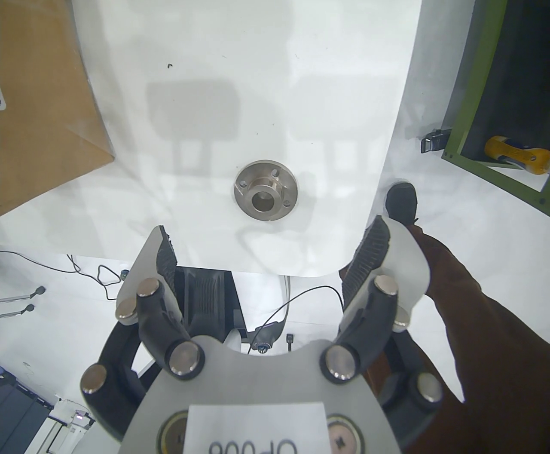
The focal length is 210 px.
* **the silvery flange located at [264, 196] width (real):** 5.6 centimeters
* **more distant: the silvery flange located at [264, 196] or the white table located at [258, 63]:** the silvery flange
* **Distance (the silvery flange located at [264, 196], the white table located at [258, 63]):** 9.5 centimeters
